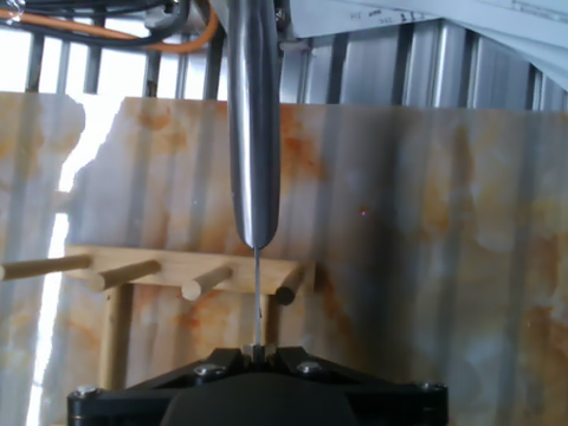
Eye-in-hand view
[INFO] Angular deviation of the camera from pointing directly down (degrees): 4 deg
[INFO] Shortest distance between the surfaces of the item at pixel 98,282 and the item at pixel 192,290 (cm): 3.6 centimeters
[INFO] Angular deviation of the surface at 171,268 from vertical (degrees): 79 deg
